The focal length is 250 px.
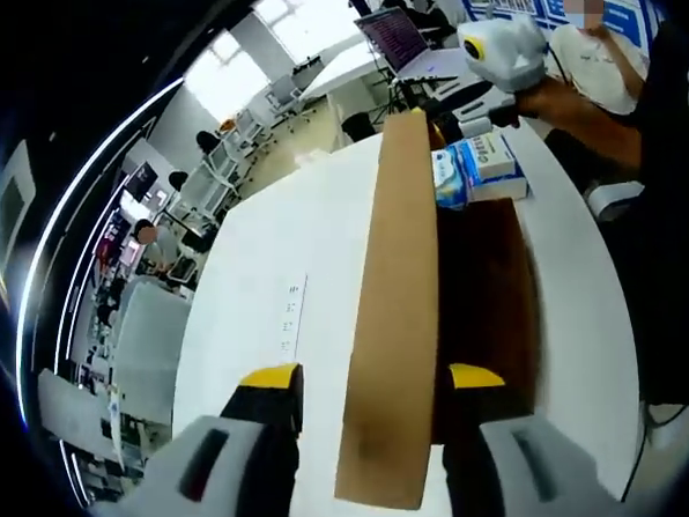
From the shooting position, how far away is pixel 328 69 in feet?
6.73

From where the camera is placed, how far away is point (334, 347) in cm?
40.0

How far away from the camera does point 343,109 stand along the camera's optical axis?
6.679ft

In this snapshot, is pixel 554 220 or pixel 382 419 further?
pixel 554 220

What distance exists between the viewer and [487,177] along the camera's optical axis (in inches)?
12.75

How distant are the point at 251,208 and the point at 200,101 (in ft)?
16.40

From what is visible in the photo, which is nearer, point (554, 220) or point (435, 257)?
point (435, 257)

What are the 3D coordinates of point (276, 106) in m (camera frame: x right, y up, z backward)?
(-1.302, 2.756, -3.744)

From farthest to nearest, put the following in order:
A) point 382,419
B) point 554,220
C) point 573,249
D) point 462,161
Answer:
point 462,161
point 554,220
point 573,249
point 382,419

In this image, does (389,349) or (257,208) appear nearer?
(389,349)

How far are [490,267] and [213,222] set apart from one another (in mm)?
3024

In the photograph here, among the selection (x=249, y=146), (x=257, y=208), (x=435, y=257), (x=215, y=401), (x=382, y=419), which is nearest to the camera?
(x=382, y=419)

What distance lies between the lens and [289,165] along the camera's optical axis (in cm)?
288.9

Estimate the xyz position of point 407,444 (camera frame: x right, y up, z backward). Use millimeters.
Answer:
(25, -80, -80)

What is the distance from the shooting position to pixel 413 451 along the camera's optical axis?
7.7 cm

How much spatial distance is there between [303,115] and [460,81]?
4.56m

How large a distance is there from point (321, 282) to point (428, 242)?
38.1 cm

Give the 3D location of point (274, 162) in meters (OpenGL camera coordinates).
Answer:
(-1.048, 1.398, -3.299)

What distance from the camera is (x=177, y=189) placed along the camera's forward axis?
2372 millimetres

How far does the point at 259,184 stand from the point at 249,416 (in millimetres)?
3470

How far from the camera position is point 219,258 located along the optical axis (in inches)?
33.14

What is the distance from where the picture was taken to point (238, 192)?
3.53 meters

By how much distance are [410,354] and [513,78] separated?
0.770ft
